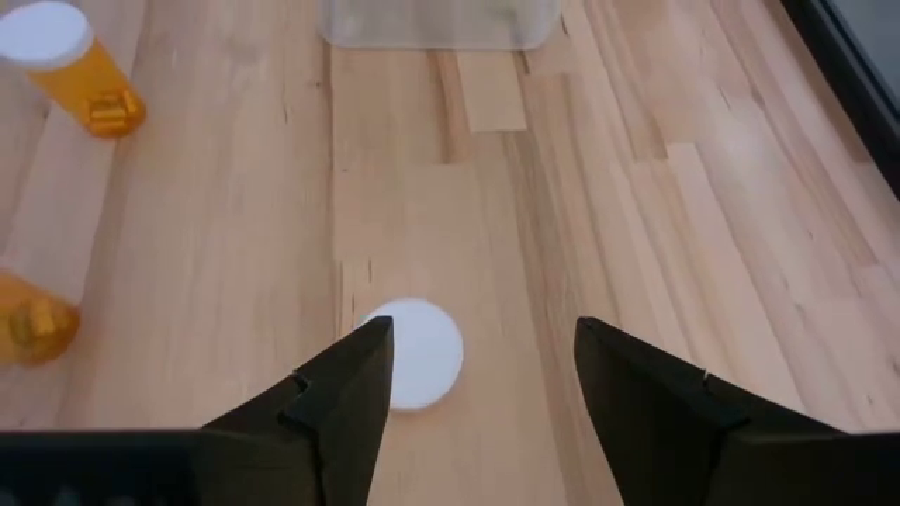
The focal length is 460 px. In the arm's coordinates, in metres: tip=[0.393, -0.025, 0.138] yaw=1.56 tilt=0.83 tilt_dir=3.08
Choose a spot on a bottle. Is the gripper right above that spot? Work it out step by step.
Bottle: pixel (415, 352)
Going straight down, the gripper lands at: (451, 417)
Gap right in the picture ≈ -0.018 m
Gap up in the picture ≈ 0.017 m
Picture right, in the arm's axes = (cos(yaw), sin(yaw)) = (cos(1.56), sin(1.56)) = (0.011, 1.000)
Picture up, in the arm's axes = (-sin(yaw), cos(yaw)) = (-1.000, 0.011)
Move = gap right * picture right + gap up * picture up = -0.018 * (0.011, 1.000) + 0.017 * (-1.000, 0.011) = (-0.017, -0.018) m
Target = tip + move = (0.393, -0.025) + (-0.017, -0.018) = (0.376, -0.043) m
Length of the move = sqrt((-0.017)^2 + (-0.018)^2) = 0.025 m
Lined up (within 0.02 m)? 0.025 >= 0.02, so no
